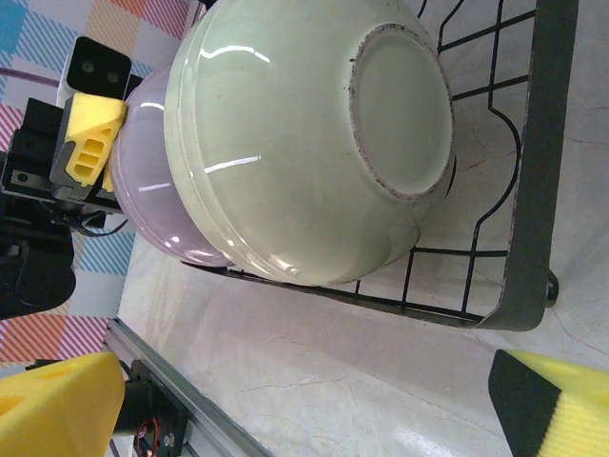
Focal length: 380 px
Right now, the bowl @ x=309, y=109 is 85mm from the gripper tips.
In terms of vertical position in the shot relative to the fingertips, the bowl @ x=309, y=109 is further up.
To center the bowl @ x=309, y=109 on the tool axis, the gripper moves 1mm right and 53mm up.
